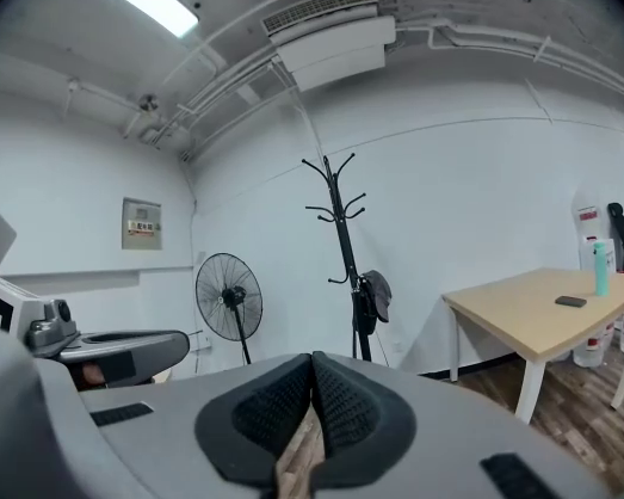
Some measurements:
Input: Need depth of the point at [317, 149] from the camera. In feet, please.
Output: About 5.7 feet.
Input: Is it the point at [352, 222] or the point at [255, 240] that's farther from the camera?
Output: The point at [255, 240].
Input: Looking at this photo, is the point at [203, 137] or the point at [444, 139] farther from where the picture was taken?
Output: The point at [203, 137].
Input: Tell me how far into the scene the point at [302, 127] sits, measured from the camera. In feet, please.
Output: About 6.0 feet.
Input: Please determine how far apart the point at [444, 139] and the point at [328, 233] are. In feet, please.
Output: About 4.6 feet.
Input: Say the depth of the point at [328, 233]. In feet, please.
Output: About 5.4 feet.
